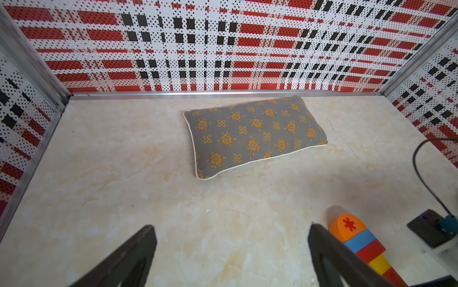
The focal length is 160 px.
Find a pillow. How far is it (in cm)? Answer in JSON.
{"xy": [242, 134], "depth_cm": 37.0}
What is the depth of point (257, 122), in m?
0.394
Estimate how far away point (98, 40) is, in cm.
37.6
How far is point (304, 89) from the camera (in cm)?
64.9
